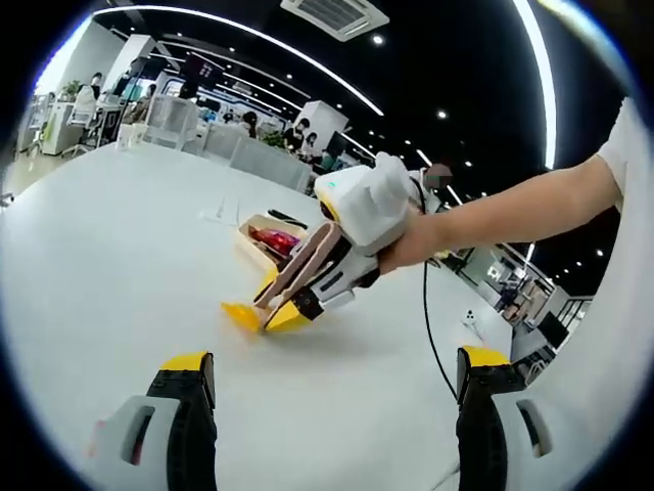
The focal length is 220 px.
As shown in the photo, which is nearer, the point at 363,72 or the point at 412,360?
the point at 412,360

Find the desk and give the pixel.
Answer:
(123, 266)

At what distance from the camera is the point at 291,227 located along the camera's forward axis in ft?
1.606

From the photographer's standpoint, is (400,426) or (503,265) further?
(503,265)

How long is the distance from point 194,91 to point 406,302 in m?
2.393

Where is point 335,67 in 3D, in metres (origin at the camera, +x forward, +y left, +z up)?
(2.806, -0.068, 3.299)

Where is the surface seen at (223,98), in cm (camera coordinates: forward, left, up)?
(443.4, 309.5, 437.8)

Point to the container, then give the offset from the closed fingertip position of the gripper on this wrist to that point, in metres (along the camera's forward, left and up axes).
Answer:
(268,235), offset (0.278, 0.119, 0.082)

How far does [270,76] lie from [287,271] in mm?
6160

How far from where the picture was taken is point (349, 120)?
5.008 meters

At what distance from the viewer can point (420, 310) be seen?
0.529 m

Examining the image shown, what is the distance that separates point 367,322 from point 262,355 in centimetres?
20.8

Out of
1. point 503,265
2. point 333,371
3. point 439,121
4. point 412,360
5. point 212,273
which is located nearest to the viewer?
point 333,371

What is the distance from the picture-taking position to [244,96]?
4582 mm

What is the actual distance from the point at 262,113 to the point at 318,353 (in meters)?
6.460

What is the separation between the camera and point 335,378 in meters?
0.215

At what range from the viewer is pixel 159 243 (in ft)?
0.778

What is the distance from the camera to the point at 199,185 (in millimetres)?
496

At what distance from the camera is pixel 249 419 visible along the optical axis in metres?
0.127
